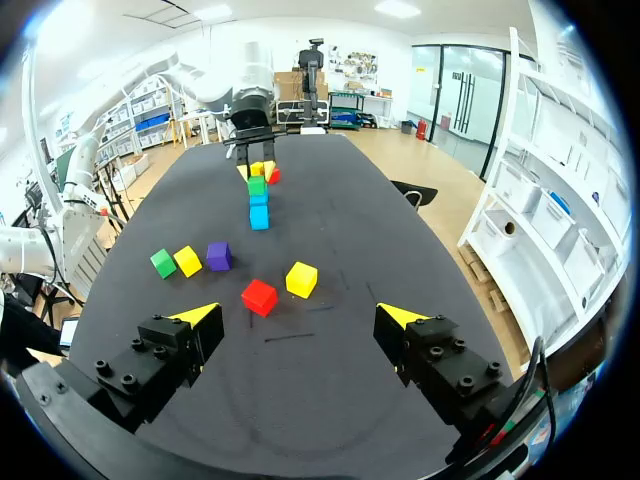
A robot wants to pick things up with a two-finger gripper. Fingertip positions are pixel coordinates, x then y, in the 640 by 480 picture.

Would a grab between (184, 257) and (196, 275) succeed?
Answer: Yes

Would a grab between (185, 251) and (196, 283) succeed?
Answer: Yes

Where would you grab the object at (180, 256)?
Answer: [[181, 286], [198, 247]]

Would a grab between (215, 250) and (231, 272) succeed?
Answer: Yes

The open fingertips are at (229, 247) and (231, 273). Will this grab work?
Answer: Yes

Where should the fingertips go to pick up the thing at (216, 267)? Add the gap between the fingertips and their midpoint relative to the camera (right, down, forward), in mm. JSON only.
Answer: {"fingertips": [[205, 262], [237, 259]], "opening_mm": 52, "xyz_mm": [-129, 43, 302]}

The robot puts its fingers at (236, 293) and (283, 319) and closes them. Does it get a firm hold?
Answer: Yes

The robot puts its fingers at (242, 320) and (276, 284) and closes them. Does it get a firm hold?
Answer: Yes

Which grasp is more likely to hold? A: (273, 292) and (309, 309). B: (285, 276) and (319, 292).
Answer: B

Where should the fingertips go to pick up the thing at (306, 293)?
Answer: [[280, 290], [322, 278]]

